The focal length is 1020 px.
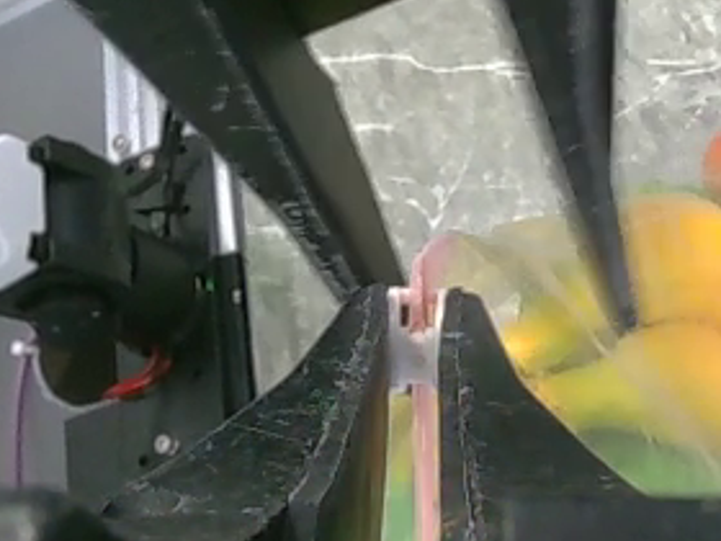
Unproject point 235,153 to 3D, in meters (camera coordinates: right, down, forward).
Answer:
(-0.019, -0.019, 0.160)

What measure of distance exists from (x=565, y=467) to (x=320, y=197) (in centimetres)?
8.9

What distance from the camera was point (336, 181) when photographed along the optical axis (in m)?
0.172

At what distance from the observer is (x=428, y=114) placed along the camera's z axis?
0.561 metres

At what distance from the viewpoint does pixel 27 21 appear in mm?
748

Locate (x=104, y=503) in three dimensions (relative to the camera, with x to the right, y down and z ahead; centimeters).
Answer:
(-14.2, 12.9, 59.2)

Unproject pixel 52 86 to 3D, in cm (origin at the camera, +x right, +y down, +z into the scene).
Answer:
(-21.3, -12.9, 71.7)

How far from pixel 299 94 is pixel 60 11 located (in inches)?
24.28

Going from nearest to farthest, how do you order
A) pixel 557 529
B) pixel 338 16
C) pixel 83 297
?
1. pixel 557 529
2. pixel 338 16
3. pixel 83 297

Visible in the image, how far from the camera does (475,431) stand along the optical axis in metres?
0.092

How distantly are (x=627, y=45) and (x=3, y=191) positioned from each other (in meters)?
0.310

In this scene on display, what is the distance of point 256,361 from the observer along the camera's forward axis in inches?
22.72

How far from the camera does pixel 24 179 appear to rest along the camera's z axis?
459mm

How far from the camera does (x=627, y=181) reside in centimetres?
49.4

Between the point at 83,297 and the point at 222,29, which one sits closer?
the point at 222,29

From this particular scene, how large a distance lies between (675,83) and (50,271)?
1.026 feet

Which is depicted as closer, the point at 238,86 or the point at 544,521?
the point at 544,521

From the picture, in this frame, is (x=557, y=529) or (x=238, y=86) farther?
(x=238, y=86)

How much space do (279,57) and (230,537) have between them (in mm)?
134

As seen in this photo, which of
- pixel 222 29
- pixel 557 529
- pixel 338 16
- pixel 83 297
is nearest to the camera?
pixel 557 529

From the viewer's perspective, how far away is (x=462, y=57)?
560mm

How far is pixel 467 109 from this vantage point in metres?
0.550

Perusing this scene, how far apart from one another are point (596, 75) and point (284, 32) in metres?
0.055
